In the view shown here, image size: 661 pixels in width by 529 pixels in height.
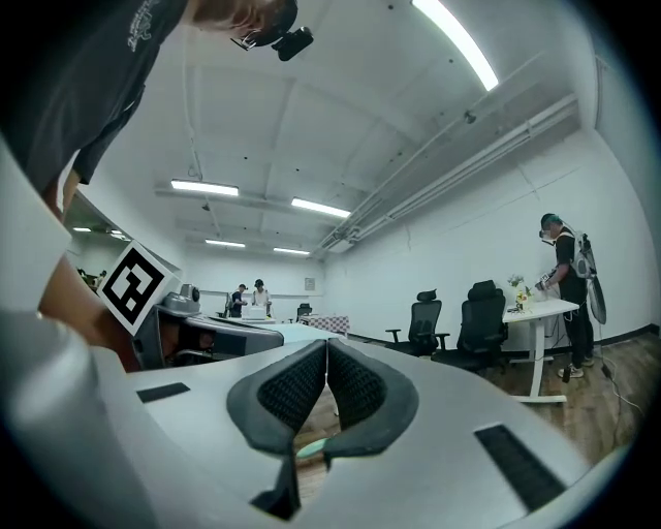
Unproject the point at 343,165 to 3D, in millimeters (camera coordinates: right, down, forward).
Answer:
(283, -1901, 2797)

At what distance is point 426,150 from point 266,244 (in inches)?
204.09

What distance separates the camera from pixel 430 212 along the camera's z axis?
2.678m

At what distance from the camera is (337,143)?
7.696 feet

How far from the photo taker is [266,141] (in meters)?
2.163

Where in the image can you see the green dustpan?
[309, 448]

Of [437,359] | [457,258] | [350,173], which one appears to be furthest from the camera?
[350,173]

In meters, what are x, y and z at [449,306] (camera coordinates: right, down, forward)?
(2.002, 0.735, 2.168)

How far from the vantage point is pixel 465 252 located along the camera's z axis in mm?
2036

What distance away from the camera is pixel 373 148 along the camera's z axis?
8.033 ft

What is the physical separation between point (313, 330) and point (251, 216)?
367.6 cm

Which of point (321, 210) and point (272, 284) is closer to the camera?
point (321, 210)

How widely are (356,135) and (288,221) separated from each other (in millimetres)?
2835

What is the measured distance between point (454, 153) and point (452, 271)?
208.3 cm

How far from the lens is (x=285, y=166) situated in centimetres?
270.3

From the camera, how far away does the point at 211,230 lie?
4.080 metres

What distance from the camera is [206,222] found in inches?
153.63

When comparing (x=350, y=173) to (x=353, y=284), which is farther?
(x=353, y=284)
